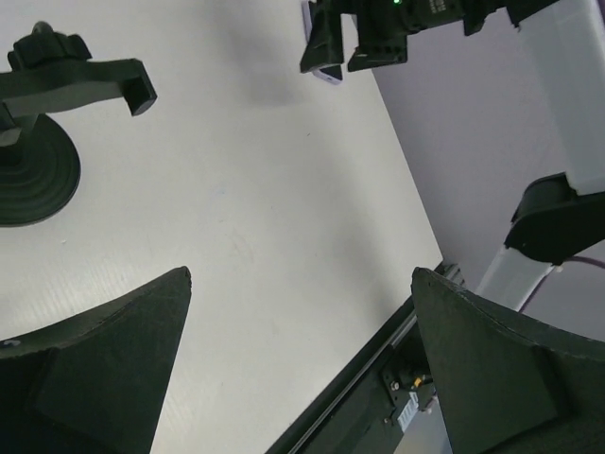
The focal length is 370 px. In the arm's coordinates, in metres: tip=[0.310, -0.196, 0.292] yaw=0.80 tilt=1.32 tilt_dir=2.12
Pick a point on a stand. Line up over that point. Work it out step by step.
Stand: pixel (28, 180)
Going straight down, the gripper lands at: (91, 322)
Error right in the picture ≈ -0.073 m
Error up in the picture ≈ 0.111 m
Picture right, in the arm's axes = (cos(yaw), sin(yaw)) = (cos(0.80), sin(0.80)) = (0.697, 0.717)
Picture up, in the arm's axes = (-sin(yaw), cos(yaw)) = (-0.717, 0.697)
Move = error right · picture right + error up · picture up = -0.073 · (0.697, 0.717) + 0.111 · (-0.717, 0.697) = (-0.130, 0.025) m
New position = tip + move = (0.310, -0.196) + (-0.130, 0.025) = (0.180, -0.171) m
Length of the move = √((-0.130)² + 0.025²) = 0.132 m
Already lined up (within 0.02 m)? 0.132 ≥ 0.02, so no
